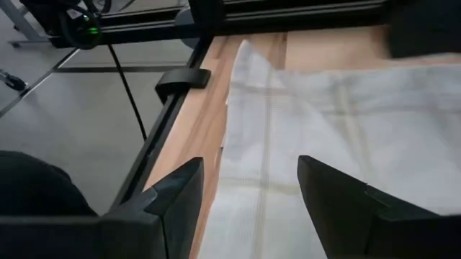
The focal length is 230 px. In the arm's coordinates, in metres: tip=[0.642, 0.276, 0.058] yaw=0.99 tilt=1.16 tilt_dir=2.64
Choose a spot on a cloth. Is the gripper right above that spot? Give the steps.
Cloth: at (372, 119)
Going straight down, the gripper lands at: (263, 218)
Gap right in the image ≈ 0.091 m
Gap up in the image ≈ 0.069 m
Image right, in the arm's axes = (cos(yaw), sin(yaw)) = (cos(0.99), sin(0.99)) = (0.549, 0.836)
Image up, in the arm's axes = (-sin(yaw), cos(yaw)) = (-0.836, 0.549)
Move = gap right × image right + gap up × image up = 0.091 × (0.549, 0.836) + 0.069 × (-0.836, 0.549) = (-0.008, 0.114) m
Target = tip + move = (0.642, 0.276) + (-0.008, 0.114) = (0.634, 0.390) m
Distance to move = √((-0.008)² + 0.114²) = 0.114 m
Lined up (within 0.02 m)? 0.114 ≥ 0.02, so no
